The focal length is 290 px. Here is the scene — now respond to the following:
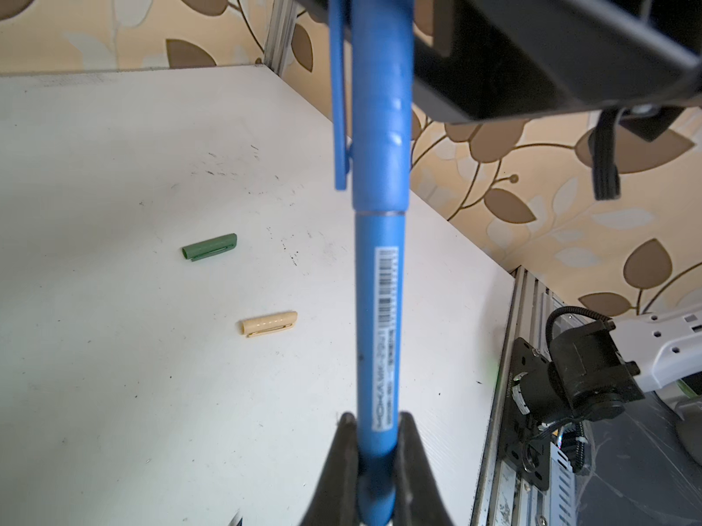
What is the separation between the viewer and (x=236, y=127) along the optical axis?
504 millimetres

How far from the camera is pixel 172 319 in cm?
29.6

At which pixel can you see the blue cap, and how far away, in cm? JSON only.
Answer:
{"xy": [380, 114], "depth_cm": 5.9}

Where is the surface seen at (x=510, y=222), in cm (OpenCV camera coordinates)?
(34.5, -8.1, 60.1)

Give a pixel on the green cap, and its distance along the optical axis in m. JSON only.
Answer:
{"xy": [209, 246], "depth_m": 0.344}

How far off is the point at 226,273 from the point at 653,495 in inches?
25.73

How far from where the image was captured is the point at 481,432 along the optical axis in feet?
1.143

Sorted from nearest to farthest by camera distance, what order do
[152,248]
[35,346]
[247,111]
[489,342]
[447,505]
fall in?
[35,346] < [447,505] < [152,248] < [489,342] < [247,111]

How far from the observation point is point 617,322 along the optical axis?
0.298 m

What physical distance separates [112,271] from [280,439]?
8.55 inches

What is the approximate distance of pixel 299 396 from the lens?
297 millimetres

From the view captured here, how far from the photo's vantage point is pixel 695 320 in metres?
0.256

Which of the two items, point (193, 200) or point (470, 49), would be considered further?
point (193, 200)

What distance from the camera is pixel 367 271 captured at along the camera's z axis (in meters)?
0.065

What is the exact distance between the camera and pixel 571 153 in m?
0.493

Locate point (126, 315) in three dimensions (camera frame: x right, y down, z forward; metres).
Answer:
(-0.200, 0.044, 0.284)

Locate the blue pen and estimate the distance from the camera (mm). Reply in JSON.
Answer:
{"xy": [378, 319], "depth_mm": 67}

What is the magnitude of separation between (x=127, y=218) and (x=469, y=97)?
370 millimetres

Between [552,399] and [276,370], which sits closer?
[276,370]

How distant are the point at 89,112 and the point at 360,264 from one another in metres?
0.506
